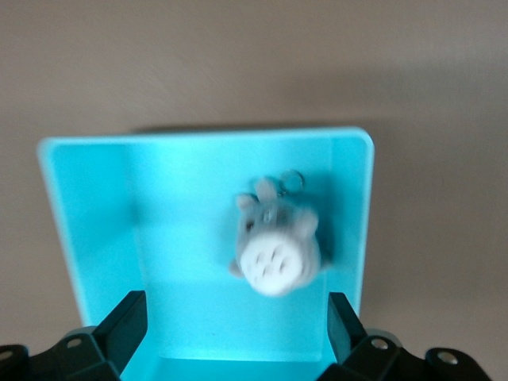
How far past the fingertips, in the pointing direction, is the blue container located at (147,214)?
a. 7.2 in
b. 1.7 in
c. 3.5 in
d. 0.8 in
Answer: a.
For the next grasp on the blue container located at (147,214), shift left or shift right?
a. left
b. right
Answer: a.
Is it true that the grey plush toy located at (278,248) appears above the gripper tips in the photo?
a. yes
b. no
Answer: a.
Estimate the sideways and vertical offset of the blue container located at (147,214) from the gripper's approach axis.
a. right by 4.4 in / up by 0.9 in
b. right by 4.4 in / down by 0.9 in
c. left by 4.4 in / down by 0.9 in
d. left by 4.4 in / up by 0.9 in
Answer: d.
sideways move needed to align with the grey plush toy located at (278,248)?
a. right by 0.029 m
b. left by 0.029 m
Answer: a.
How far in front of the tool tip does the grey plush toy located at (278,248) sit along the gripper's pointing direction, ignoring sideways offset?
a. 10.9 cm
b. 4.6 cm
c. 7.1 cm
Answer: a.
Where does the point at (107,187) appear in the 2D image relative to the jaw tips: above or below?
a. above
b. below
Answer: a.
